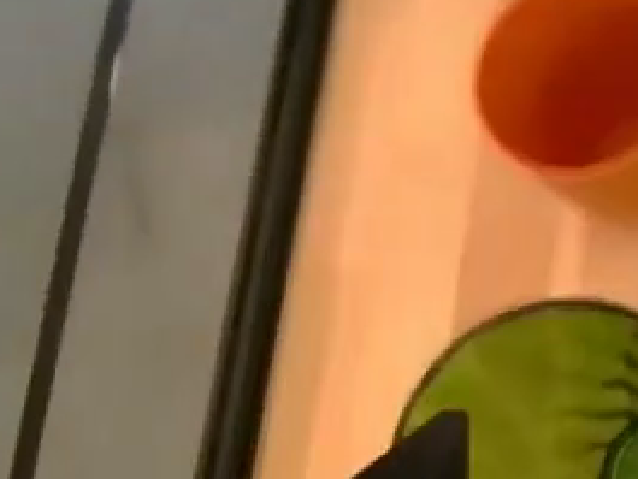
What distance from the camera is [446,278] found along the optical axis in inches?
14.49

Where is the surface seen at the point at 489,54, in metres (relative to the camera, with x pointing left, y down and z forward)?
(-0.059, -0.065, 0.272)

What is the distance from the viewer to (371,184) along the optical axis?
0.408 metres

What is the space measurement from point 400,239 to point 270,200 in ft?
0.252

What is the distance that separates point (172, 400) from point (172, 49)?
69.3 cm

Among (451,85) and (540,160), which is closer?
(540,160)

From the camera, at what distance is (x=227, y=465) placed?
40.7cm

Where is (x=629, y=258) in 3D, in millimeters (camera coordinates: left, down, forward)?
(-133, 7, 318)

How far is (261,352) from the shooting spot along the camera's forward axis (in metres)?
0.417

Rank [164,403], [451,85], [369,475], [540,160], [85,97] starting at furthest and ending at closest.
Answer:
[85,97] → [164,403] → [451,85] → [540,160] → [369,475]

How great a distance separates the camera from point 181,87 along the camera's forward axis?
64.28 inches

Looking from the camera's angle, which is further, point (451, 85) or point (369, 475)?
point (451, 85)

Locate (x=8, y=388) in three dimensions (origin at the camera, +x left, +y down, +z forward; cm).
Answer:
(57.3, 28.7, 162.5)

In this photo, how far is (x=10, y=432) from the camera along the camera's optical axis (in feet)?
5.223

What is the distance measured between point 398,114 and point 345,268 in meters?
0.084

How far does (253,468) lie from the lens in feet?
1.329

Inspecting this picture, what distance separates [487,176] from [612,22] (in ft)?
0.366

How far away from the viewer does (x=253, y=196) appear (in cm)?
43.5

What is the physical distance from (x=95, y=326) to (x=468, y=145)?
4.400ft

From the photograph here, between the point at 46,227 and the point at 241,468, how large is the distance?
1367 millimetres

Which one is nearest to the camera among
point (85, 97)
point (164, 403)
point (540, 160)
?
point (540, 160)

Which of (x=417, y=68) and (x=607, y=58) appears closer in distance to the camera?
(x=607, y=58)

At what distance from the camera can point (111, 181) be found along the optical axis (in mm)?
1663
